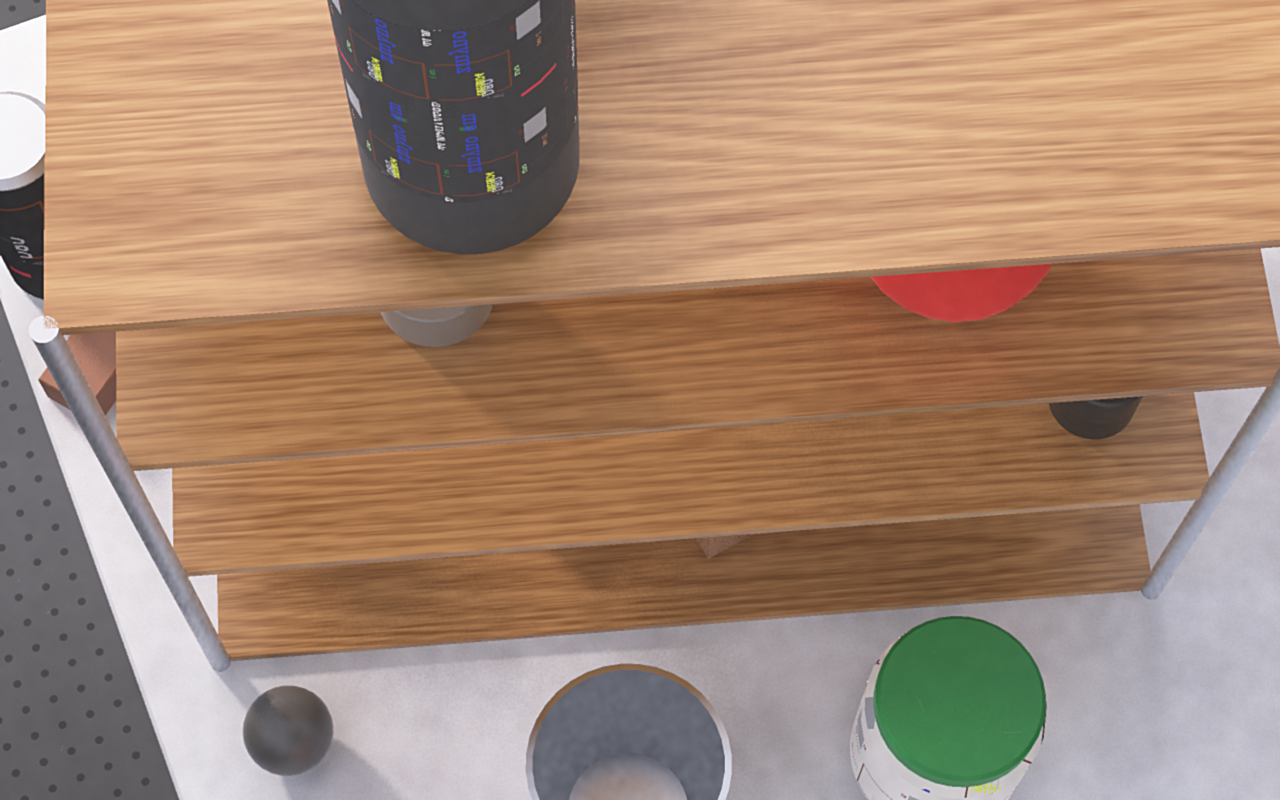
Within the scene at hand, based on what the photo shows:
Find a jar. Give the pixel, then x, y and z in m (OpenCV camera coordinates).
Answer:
(949,715), at (0.137, 0.140, 1.109)

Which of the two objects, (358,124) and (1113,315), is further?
(1113,315)

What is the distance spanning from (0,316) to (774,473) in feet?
4.475

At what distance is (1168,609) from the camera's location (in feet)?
4.059

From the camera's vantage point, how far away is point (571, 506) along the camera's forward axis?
1.108 m

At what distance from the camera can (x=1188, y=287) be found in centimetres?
100.4

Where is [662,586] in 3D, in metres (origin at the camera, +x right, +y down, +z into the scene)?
(0.011, 0.092, 1.233)

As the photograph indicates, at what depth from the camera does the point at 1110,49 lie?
89.2 centimetres

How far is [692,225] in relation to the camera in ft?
2.837

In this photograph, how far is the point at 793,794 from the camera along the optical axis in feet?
3.941

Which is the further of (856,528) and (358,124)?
(856,528)

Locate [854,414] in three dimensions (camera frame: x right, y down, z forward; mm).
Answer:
(84, 6, 985)

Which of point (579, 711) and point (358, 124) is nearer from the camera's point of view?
point (358, 124)

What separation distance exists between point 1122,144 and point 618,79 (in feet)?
0.585

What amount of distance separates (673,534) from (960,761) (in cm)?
16.1

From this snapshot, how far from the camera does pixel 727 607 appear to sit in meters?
1.230

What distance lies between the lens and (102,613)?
2.203m

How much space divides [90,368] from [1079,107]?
1.886 ft
